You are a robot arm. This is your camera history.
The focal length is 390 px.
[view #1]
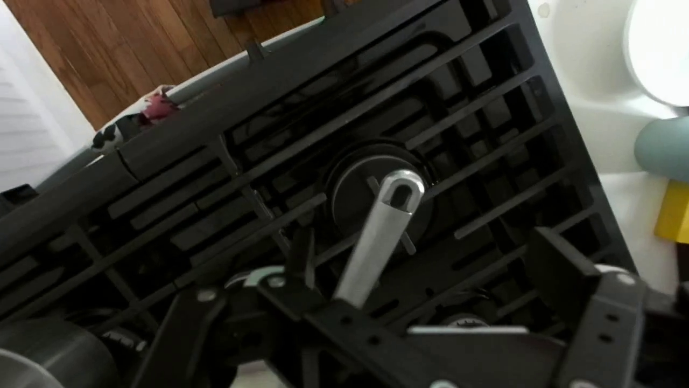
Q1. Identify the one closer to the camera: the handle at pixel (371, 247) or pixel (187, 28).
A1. handle at pixel (371, 247)

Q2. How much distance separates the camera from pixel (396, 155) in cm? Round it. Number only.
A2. 41

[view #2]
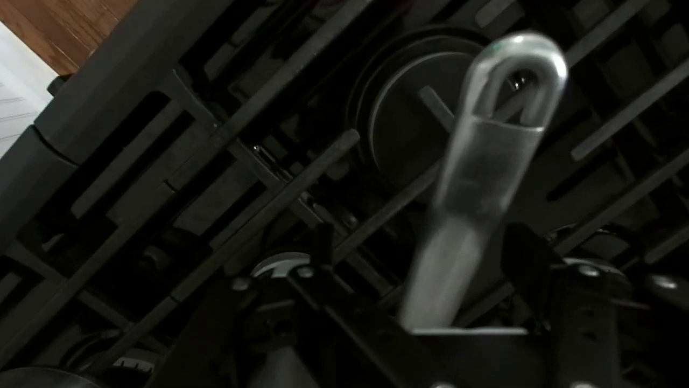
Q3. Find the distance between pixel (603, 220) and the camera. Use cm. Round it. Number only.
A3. 25

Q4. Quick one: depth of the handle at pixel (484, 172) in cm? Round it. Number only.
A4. 13

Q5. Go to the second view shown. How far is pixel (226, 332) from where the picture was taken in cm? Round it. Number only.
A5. 9

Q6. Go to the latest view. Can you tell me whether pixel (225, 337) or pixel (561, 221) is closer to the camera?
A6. pixel (225, 337)

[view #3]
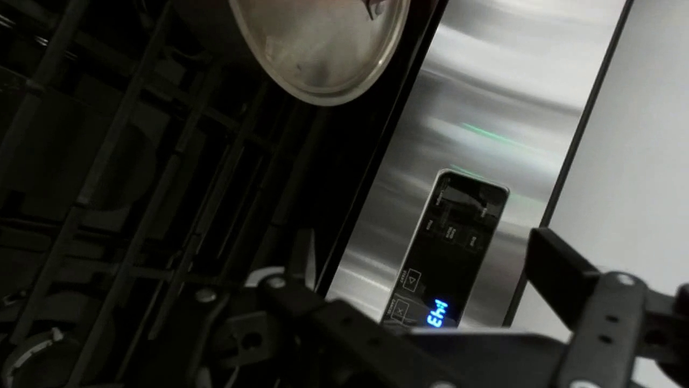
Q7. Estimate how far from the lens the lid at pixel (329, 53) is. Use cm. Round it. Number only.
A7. 29

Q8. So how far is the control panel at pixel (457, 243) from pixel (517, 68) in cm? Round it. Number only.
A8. 18

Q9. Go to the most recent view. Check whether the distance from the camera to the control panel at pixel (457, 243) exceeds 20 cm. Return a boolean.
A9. true

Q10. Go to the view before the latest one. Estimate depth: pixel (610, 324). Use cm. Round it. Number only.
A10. 9

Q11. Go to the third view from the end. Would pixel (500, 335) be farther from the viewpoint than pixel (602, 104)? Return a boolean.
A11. false

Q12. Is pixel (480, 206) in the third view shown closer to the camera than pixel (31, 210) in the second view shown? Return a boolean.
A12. false

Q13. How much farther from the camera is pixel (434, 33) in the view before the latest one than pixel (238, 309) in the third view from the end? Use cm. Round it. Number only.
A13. 15

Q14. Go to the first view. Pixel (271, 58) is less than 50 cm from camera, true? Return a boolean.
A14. true

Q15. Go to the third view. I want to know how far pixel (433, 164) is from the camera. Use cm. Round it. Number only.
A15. 39

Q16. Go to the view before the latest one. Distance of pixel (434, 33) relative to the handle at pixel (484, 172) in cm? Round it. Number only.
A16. 16

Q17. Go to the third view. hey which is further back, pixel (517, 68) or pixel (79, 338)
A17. pixel (517, 68)

